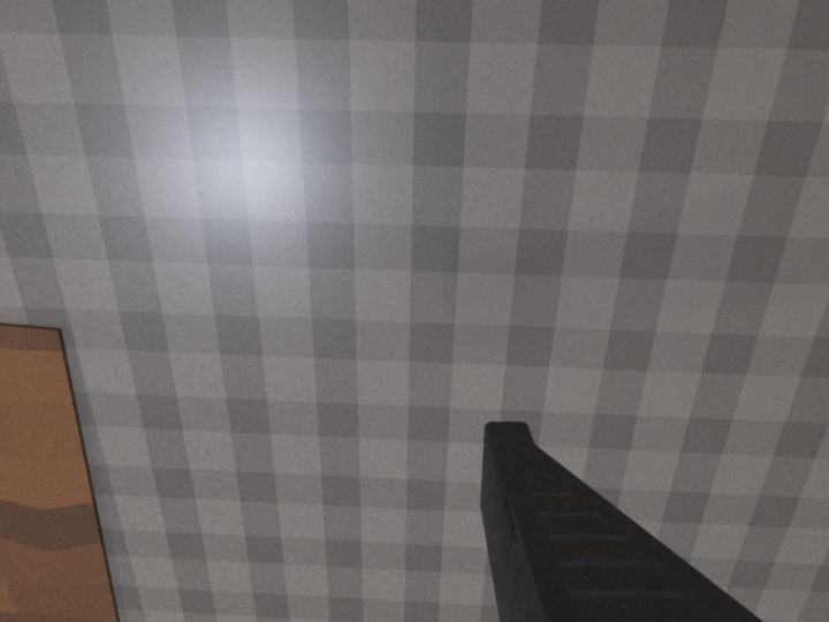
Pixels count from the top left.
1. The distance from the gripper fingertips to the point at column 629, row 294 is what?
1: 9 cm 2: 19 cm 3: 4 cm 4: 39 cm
1: 9 cm
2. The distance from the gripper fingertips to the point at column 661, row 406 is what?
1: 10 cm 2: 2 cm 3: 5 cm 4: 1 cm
1: 10 cm
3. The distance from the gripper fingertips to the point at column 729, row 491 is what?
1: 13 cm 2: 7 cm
1: 13 cm
